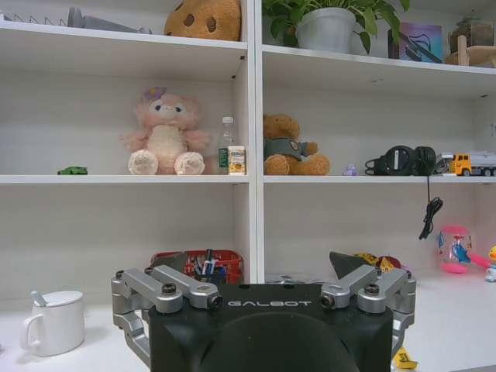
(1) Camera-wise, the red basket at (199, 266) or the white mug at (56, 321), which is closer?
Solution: the white mug
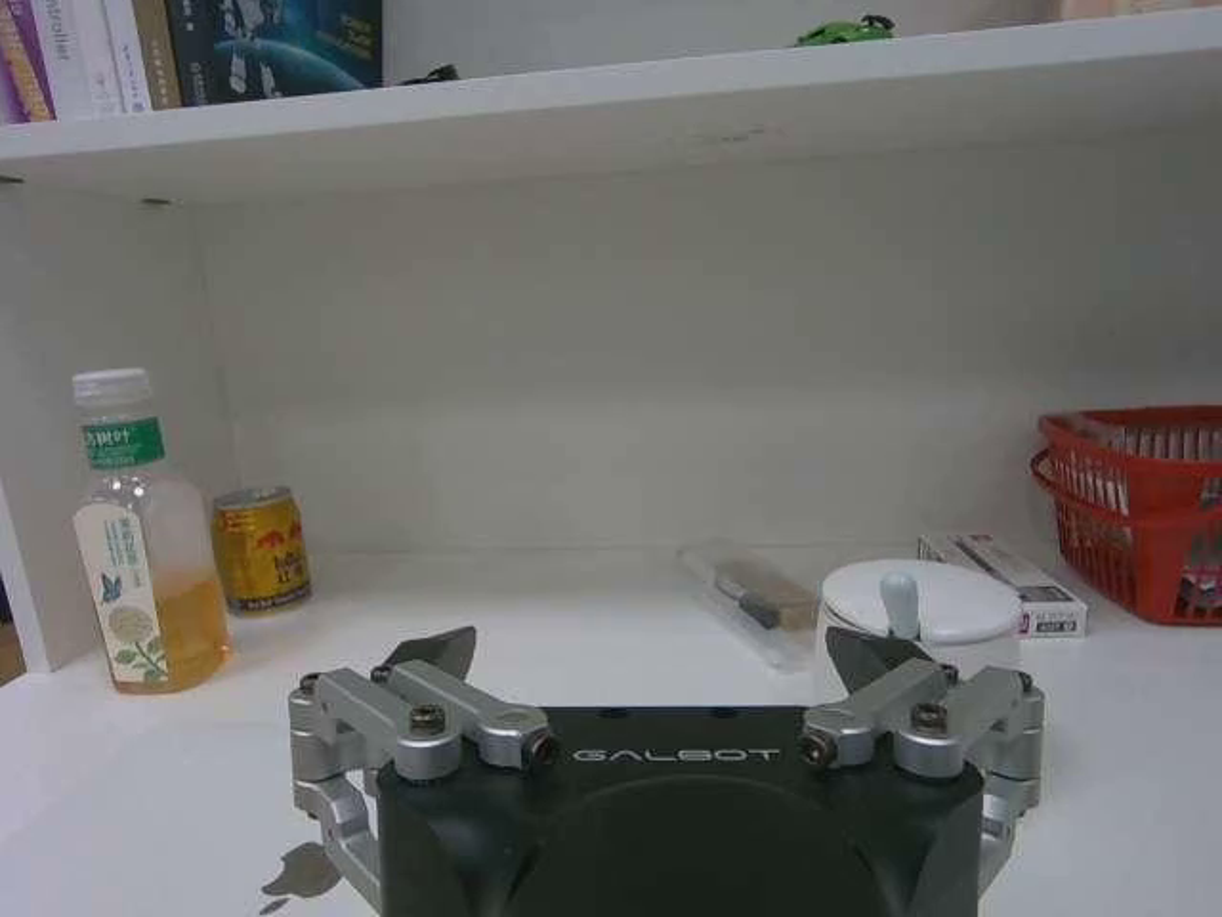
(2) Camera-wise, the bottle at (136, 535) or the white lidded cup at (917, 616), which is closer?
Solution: the white lidded cup
